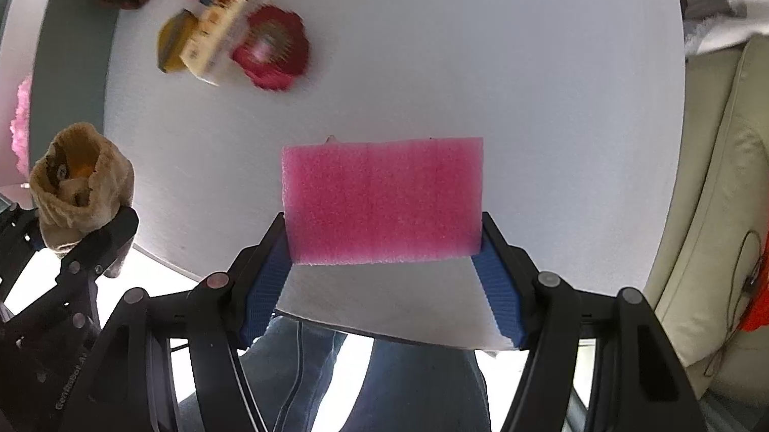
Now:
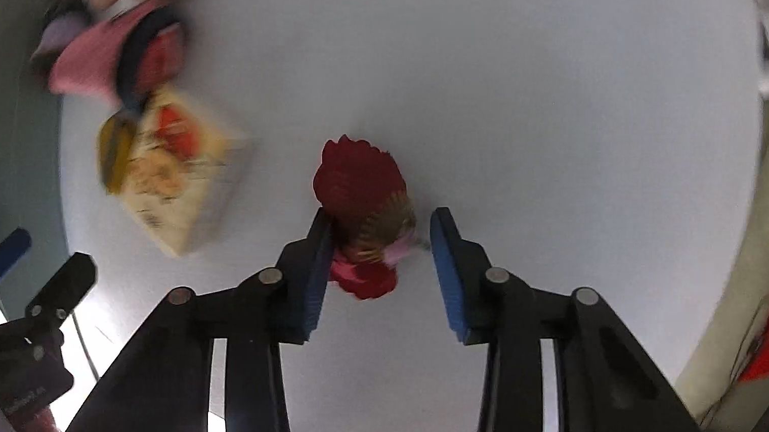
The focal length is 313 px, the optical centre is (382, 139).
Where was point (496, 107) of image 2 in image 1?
out of view
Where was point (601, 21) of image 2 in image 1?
out of view
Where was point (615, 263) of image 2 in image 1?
[599, 67]
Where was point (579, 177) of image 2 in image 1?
[558, 4]
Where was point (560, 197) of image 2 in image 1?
[549, 13]
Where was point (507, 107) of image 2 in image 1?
out of view
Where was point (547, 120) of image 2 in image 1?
out of view
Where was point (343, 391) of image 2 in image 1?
hidden
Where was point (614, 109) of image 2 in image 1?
out of view
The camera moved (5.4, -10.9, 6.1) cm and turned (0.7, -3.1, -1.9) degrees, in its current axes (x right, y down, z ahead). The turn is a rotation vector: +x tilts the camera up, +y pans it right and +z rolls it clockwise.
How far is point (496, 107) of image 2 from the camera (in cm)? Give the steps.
Match in image 1: out of view, so can't triangulate
Depth ≈ 12.2 cm
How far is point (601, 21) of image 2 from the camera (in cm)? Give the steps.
Match in image 1: out of view, so can't triangulate
Depth ≈ 11.6 cm
